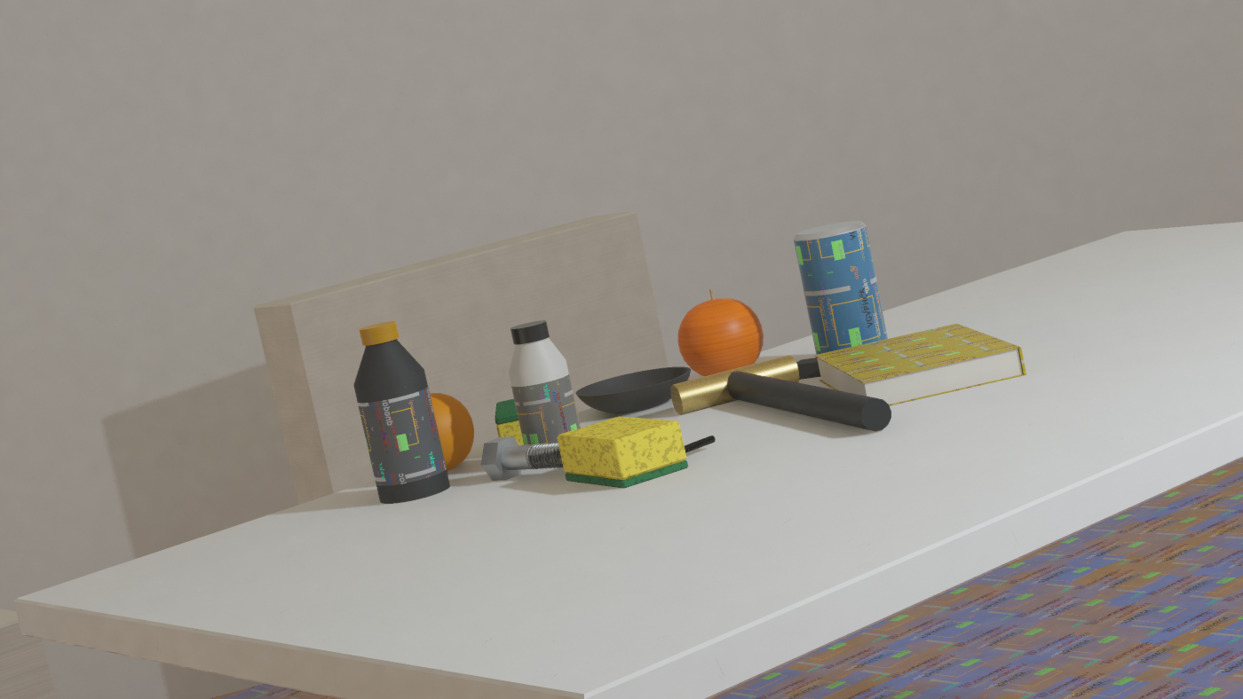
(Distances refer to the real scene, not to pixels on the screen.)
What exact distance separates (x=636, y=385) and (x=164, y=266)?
2602 millimetres

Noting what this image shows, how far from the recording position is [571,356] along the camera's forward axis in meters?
3.938

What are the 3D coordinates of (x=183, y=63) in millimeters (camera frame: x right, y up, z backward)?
(-876, 573, -4437)

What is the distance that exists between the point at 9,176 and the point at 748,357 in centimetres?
269.7

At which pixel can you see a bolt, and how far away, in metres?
(518, 458), 1.755 metres

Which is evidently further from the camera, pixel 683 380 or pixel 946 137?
pixel 946 137

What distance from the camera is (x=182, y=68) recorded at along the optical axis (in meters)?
4.438

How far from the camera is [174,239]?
445.7 centimetres

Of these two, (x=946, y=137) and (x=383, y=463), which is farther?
(x=946, y=137)

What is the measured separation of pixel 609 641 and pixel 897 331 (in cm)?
96.0

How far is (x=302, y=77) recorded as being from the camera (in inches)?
177.36

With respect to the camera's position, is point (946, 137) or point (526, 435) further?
point (946, 137)

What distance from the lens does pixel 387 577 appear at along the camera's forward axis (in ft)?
4.918

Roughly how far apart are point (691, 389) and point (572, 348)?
2.049 m

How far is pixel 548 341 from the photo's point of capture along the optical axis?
5.892 feet

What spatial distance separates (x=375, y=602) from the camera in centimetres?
143.2

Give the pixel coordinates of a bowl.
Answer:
[633, 390]

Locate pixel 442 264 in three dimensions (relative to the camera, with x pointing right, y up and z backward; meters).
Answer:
(-0.304, 0.144, -3.776)

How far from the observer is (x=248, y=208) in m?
4.493
